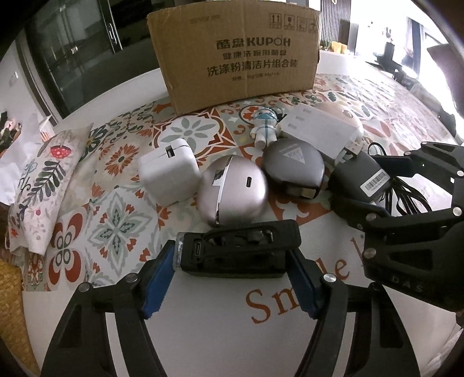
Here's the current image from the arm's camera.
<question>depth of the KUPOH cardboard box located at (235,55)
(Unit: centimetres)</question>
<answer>about 16.7 cm</answer>
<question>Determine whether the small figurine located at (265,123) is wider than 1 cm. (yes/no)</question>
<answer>yes</answer>
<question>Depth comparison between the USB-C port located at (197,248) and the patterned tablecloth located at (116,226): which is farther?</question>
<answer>the patterned tablecloth</answer>
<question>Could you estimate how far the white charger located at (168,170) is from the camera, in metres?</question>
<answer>about 0.118 m</answer>
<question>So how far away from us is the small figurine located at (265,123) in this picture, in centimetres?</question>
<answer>about 16.7 cm</answer>
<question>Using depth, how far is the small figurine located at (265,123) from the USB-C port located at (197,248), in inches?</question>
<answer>about 5.3 in</answer>
